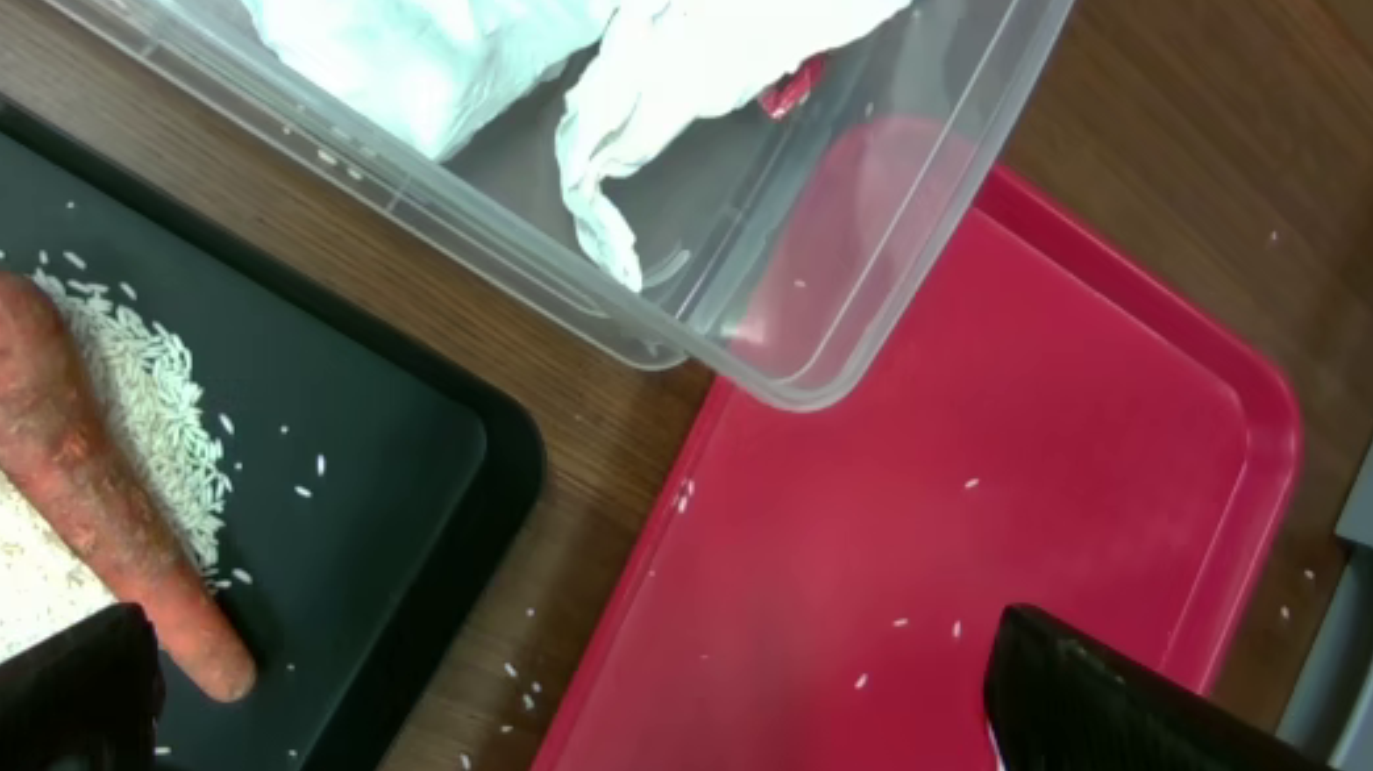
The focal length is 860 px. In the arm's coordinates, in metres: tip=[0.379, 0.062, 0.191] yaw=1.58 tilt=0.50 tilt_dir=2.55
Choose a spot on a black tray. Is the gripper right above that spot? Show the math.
Black tray: at (372, 556)
Where the gripper would land: (399, 419)
Gap right in the picture ≈ -0.008 m
Gap up in the picture ≈ -0.047 m
Picture right, in the arm's axes = (cos(yaw), sin(yaw)) = (cos(1.58), sin(1.58)) = (-0.009, 1.000)
Picture up, in the arm's axes = (-sin(yaw), cos(yaw)) = (-1.000, -0.009)
Move = gap right · picture right + gap up · picture up = -0.008 · (-0.009, 1.000) + (-0.047) · (-1.000, -0.009) = (0.047, -0.008) m
New position = tip + move = (0.379, 0.062) + (0.047, -0.008) = (0.426, 0.054) m
Distance to move = √(0.047² + (-0.008)²) = 0.048 m
Lined up (within 0.02 m)? 0.048 ≥ 0.02, so no
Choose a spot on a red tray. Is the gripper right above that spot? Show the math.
Red tray: at (1048, 464)
Where the gripper would land: (399, 419)
Gap right in the picture ≈ 0.280 m
Gap up in the picture ≈ -0.029 m
Picture right, in the arm's axes = (cos(yaw), sin(yaw)) = (cos(1.58), sin(1.58)) = (-0.009, 1.000)
Picture up, in the arm's axes = (-sin(yaw), cos(yaw)) = (-1.000, -0.009)
Move = gap right · picture right + gap up · picture up = 0.280 · (-0.009, 1.000) + (-0.029) · (-1.000, -0.009) = (0.026, 0.280) m
New position = tip + move = (0.379, 0.062) + (0.026, 0.280) = (0.405, 0.342) m
Distance to move = √(0.026² + 0.280²) = 0.281 m
Lined up (within 0.02 m)? 0.281 ≥ 0.02, so no
